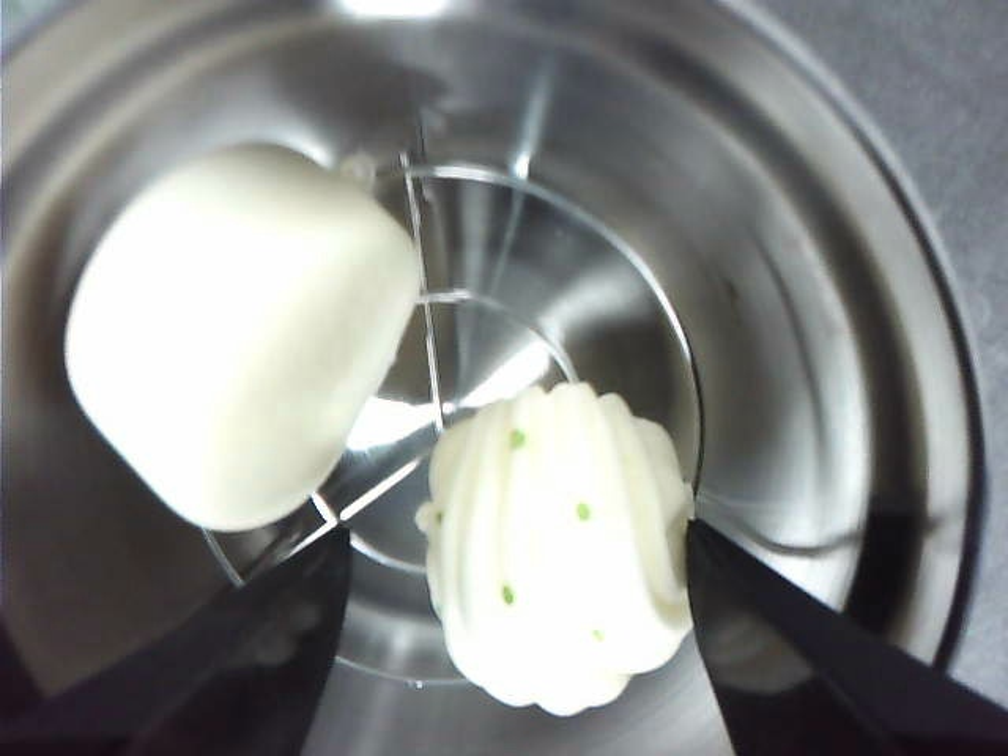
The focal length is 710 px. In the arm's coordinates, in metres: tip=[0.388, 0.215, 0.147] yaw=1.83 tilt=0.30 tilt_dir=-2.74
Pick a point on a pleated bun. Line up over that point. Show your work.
Pleated bun: pixel (561, 552)
Where the gripper would land: (522, 546)
Gap right in the picture: about 0.007 m
Gap up in the picture: about 0.000 m
Picture right, in the arm's axes = (cos(yaw), sin(yaw)) = (cos(1.83), sin(1.83)) = (-0.256, 0.967)
Picture up, in the arm's axes = (-sin(yaw), cos(yaw)) = (-0.967, -0.256)
Move = gap right * picture right + gap up * picture up = 0.007 * (-0.256, 0.967) + 0.000 * (-0.967, -0.256) = (-0.002, 0.007) m
Goal = tip + move = (0.388, 0.215) + (-0.002, 0.007) = (0.386, 0.222) m
Distance to move = sqrt((-0.002)^2 + 0.007^2) = 0.007 m
Lined up before moving (within 0.02 m)? 0.007 < 0.02, so yes
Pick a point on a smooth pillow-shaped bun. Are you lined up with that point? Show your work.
Smooth pillow-shaped bun: pixel (237, 331)
Where the gripper would land: (522, 546)
Gap right in the picture: about -0.042 m
Gap up in the picture: about 0.037 m
Picture right, in the arm's axes = (cos(yaw), sin(yaw)) = (cos(1.83), sin(1.83)) = (-0.256, 0.967)
Picture up, in the arm's axes = (-sin(yaw), cos(yaw)) = (-0.967, -0.256)
Move = gap right * picture right + gap up * picture up = -0.042 * (-0.256, 0.967) + 0.037 * (-0.967, -0.256) = (-0.025, -0.050) m
Goal = tip + move = (0.388, 0.215) + (-0.025, -0.050) = (0.363, 0.165) m
Distance to move = sqrt((-0.025)^2 + (-0.050)^2) = 0.056 m
Lined up (within 0.02 m)? 0.056 >= 0.02, so no
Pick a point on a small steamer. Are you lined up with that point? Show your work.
Small steamer: pixel (819, 315)
Where the gripper would land: (522, 546)
Gap right in the picture: about 0.068 m
Gap up in the picture: about 0.042 m
Picture right, in the arm's axes = (cos(yaw), sin(yaw)) = (cos(1.83), sin(1.83)) = (-0.256, 0.967)
Picture up, in the arm's axes = (-sin(yaw), cos(yaw)) = (-0.967, -0.256)
Move = gap right * picture right + gap up * picture up = 0.068 * (-0.256, 0.967) + 0.042 * (-0.967, -0.256) = (-0.058, 0.055) m
Goal = tip + move = (0.388, 0.215) + (-0.058, 0.055) = (0.330, 0.270) m
Distance to move = sqrt((-0.058)^2 + 0.055^2) = 0.080 m
Lined up (within 0.02 m)? 0.080 >= 0.02, so no
